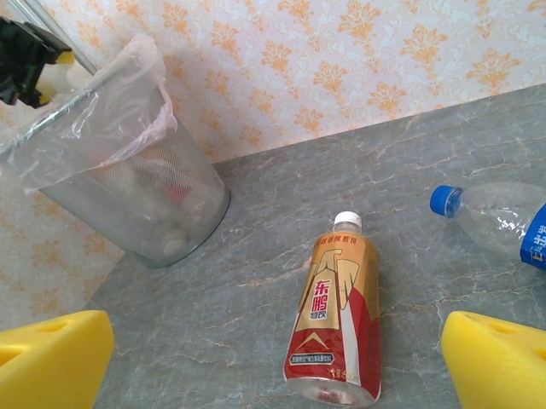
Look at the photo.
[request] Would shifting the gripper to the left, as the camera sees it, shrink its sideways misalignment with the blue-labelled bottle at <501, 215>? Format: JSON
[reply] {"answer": "no"}
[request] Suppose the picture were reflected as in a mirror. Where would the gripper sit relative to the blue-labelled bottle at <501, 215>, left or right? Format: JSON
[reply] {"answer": "right"}
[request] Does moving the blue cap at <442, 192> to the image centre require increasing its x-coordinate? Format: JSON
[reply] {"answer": "no"}
